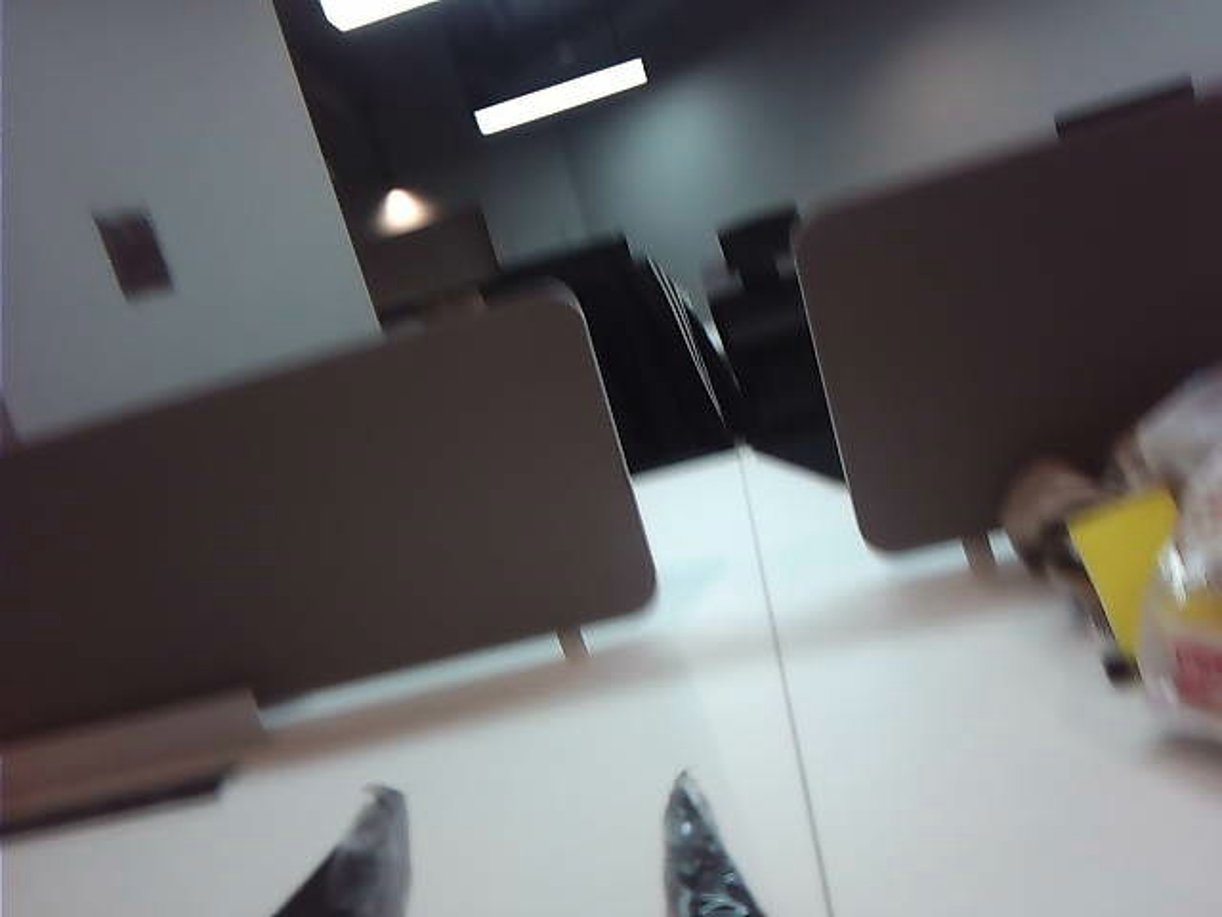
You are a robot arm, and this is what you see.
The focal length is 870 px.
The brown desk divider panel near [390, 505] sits 84.8 cm from the camera.
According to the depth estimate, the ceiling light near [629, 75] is 522.2 cm from the camera.
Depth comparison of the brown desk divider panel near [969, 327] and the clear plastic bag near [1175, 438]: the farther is the brown desk divider panel.
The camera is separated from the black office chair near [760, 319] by 294.8 cm.
